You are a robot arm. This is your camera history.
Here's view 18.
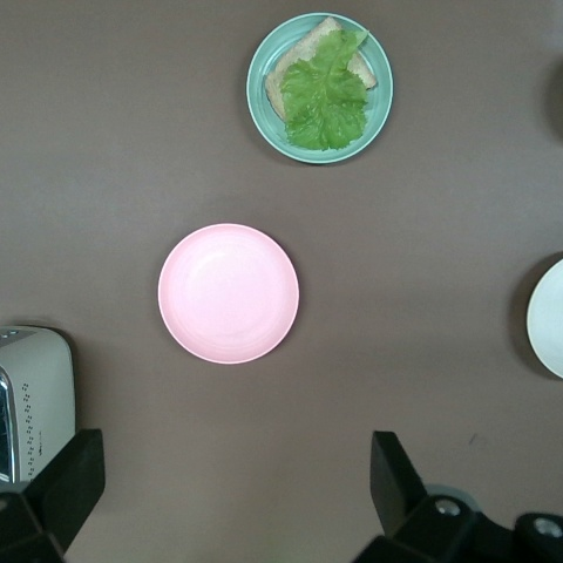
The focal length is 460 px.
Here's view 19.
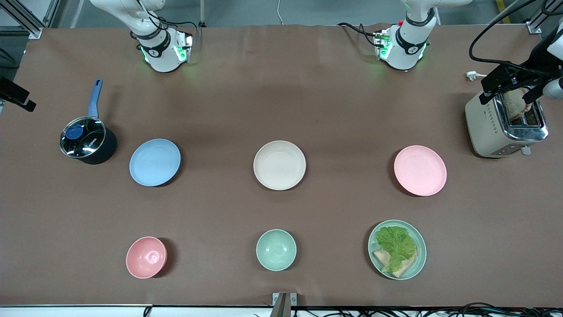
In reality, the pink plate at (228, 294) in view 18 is 7.9 in wide.
